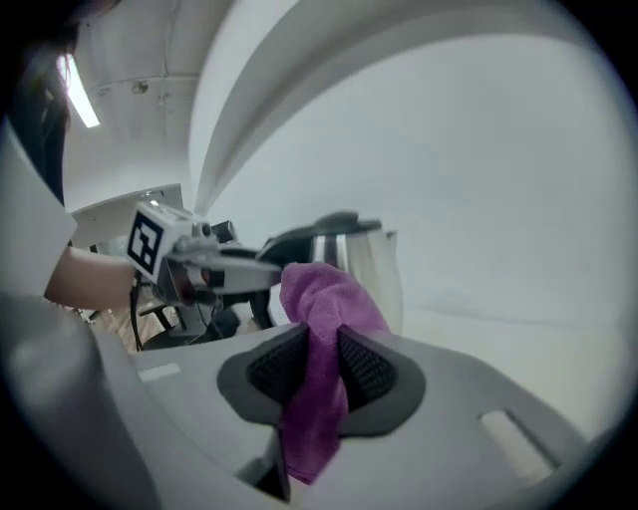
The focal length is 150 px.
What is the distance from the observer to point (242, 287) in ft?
0.449

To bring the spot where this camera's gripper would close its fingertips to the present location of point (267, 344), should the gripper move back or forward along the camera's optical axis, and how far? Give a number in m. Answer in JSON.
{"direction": "back", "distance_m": 0.033}

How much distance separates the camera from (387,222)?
28.6 centimetres

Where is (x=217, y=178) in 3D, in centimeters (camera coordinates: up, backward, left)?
(53.4, -93.6, 79.7)

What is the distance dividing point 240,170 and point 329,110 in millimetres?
586

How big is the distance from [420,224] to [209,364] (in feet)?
1.039

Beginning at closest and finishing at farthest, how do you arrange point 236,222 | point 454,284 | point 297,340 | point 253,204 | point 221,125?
1. point 297,340
2. point 454,284
3. point 221,125
4. point 253,204
5. point 236,222

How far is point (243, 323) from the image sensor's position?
2.672 ft

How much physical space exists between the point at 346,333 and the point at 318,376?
0.134ft

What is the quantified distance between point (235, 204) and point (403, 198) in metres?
0.884

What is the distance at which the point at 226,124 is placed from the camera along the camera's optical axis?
0.405 metres

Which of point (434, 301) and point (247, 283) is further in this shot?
point (434, 301)

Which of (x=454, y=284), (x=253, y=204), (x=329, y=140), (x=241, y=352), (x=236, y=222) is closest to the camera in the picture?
(x=241, y=352)

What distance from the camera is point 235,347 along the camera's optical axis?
0.218 ft

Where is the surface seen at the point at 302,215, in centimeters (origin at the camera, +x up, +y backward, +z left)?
(10.4, -45.0, 6.4)

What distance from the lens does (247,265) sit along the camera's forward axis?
0.138 m

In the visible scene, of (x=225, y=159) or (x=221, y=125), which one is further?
(x=225, y=159)

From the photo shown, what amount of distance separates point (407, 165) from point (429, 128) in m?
0.075

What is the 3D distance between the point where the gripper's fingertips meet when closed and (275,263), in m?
0.086

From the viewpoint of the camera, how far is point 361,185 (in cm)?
29.4

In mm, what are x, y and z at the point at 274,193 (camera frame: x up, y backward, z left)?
(204, -516, 179)

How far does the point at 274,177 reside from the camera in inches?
19.22

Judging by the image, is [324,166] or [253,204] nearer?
[324,166]

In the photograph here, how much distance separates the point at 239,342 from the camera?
2.81 inches

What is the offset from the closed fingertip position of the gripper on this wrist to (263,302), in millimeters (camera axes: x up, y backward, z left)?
(-9, -58, 63)

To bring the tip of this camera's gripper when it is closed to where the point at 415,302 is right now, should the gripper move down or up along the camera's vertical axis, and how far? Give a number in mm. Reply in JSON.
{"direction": "down", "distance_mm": 69}

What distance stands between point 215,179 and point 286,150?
933 millimetres
